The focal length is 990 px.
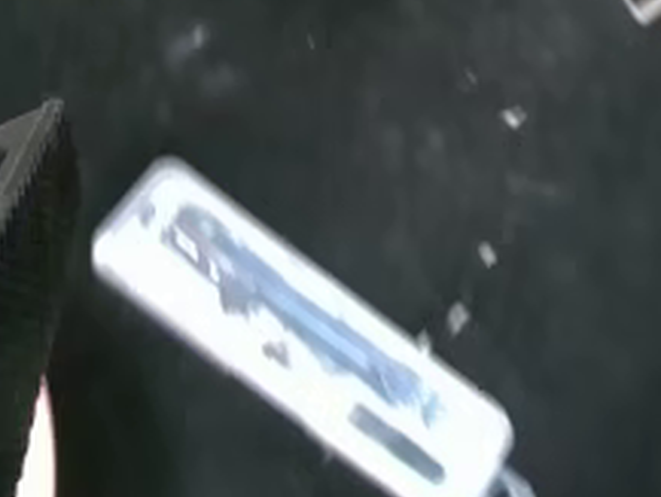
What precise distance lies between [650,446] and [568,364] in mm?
36

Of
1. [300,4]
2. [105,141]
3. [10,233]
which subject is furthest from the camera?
[300,4]

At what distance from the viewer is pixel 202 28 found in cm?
29.6

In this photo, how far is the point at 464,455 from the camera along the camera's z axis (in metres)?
0.278

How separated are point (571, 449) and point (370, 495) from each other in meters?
0.065

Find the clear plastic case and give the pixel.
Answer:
[293,343]

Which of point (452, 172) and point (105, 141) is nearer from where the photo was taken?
point (105, 141)

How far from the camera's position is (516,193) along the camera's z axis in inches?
12.33

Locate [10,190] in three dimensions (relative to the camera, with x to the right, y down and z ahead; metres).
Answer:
(-0.033, -0.006, 0.103)

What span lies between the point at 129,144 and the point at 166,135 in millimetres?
11

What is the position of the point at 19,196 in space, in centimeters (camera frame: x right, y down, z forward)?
(-3.2, -0.6, 10.4)

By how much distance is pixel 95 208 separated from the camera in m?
0.275

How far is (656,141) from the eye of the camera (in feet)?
1.091

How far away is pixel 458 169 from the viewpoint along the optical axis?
12.17 inches

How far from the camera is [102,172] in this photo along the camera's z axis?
0.278 metres

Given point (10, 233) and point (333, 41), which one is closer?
point (10, 233)

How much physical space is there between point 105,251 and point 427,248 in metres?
0.097

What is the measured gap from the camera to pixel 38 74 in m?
0.279
